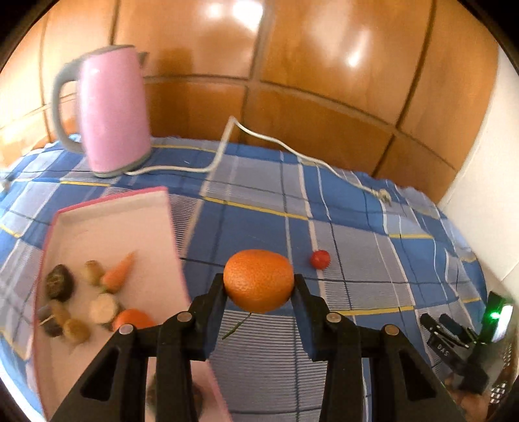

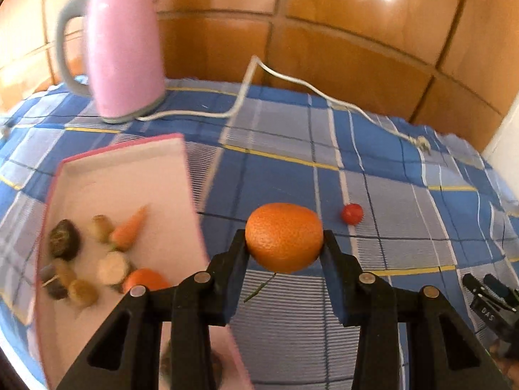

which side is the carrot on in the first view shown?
left
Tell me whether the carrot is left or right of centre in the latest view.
left
